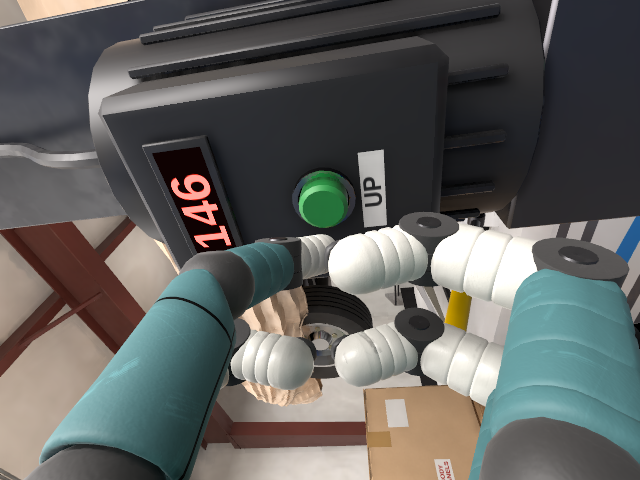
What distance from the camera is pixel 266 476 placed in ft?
14.988

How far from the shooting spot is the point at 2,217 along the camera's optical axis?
45.9 cm

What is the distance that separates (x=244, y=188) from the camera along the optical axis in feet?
0.558

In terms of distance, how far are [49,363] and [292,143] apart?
13.400 feet

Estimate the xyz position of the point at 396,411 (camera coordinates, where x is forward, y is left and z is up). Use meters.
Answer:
(1.476, -0.339, -0.760)

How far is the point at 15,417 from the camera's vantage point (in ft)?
9.133

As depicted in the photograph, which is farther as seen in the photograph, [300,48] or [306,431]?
[306,431]

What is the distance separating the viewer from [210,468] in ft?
15.610

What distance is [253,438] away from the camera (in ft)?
15.463

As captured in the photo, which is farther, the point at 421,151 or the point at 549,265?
the point at 421,151

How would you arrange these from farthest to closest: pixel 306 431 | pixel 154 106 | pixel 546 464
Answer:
pixel 306 431
pixel 154 106
pixel 546 464

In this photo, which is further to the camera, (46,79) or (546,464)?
(46,79)

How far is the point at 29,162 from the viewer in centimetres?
40.9

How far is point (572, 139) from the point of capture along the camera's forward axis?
198 millimetres

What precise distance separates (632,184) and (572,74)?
0.297ft

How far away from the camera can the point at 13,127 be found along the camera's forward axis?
0.384m

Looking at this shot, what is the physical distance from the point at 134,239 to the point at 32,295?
1513 mm

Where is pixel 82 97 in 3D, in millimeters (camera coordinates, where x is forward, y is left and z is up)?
(362, 258, 155)

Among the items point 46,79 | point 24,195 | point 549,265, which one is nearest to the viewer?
point 549,265

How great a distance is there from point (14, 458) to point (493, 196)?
159.65 inches

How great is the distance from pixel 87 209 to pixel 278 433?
5.018 meters

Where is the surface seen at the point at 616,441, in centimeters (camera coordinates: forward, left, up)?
(4.0, -3.6, -2.4)

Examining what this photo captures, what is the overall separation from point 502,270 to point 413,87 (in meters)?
0.094
